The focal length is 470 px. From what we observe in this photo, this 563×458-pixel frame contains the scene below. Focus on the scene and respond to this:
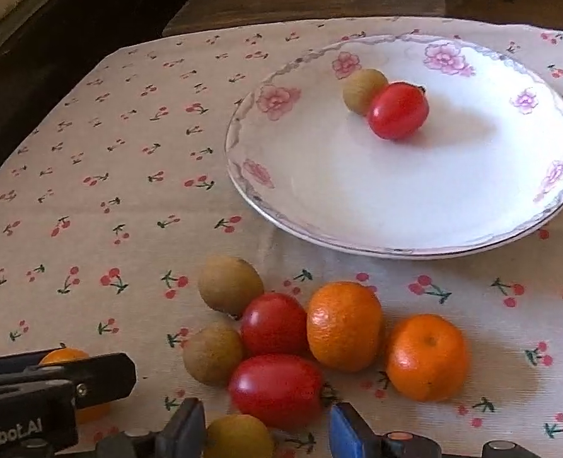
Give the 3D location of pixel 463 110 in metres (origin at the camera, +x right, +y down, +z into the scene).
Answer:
(0.108, -0.074, 0.263)

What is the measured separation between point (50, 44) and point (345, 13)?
295 mm

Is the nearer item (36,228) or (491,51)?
(491,51)

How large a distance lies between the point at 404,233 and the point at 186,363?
0.115 metres

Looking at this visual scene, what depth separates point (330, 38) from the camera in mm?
363

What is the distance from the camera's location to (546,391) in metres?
0.158

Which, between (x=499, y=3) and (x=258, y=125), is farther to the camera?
(x=499, y=3)

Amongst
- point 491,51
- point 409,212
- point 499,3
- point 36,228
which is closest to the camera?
point 409,212

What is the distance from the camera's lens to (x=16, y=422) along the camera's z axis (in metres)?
0.097

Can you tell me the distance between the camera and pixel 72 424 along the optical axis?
117 mm

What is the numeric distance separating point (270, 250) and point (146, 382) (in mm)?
87

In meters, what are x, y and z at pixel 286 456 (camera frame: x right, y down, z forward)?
(0.002, 0.086, 0.164)

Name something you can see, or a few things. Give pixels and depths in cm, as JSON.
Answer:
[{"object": "white flowered plate", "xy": [449, 219], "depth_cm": 21.6}, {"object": "small yellow-brown longan", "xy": [238, 446], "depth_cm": 12.8}]

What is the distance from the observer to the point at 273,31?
0.393 meters

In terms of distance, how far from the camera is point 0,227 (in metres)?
0.291

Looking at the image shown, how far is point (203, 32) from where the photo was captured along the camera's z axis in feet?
1.390

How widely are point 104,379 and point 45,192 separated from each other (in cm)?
19.5

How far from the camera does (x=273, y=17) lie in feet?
1.346
